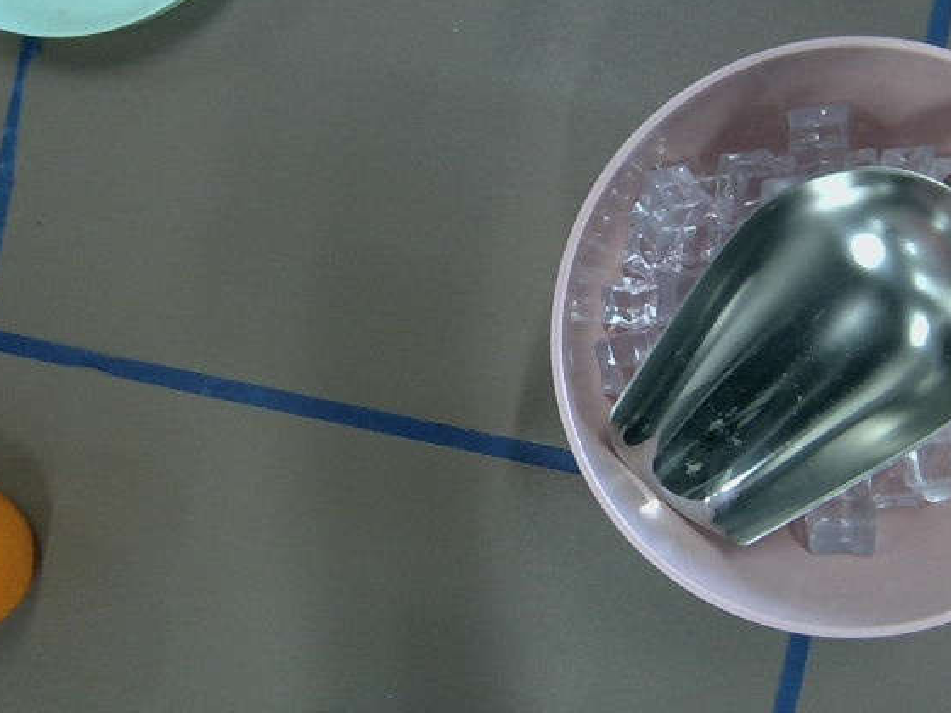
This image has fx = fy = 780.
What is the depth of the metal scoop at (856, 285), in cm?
26.3
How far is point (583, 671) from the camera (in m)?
0.360
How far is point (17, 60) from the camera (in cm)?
36.0
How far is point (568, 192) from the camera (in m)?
0.355
